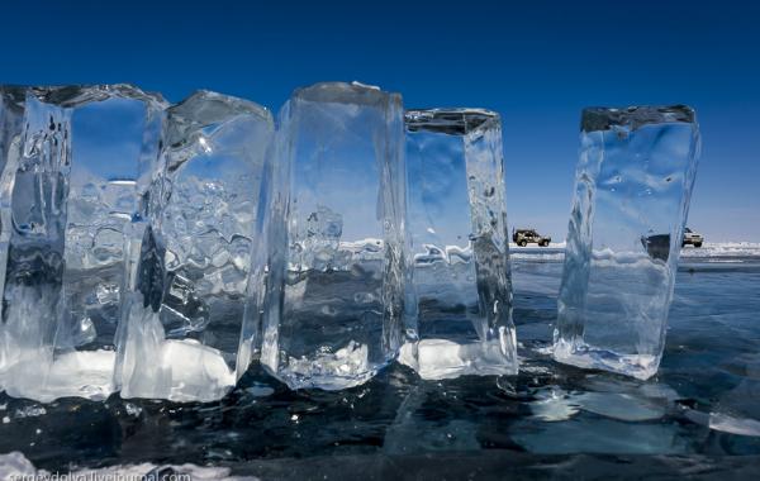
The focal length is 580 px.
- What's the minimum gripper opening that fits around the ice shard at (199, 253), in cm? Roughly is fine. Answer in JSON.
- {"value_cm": 25}
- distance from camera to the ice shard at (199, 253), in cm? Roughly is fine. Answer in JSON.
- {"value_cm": 115}
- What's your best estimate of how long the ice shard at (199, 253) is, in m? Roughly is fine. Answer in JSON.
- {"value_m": 0.60}
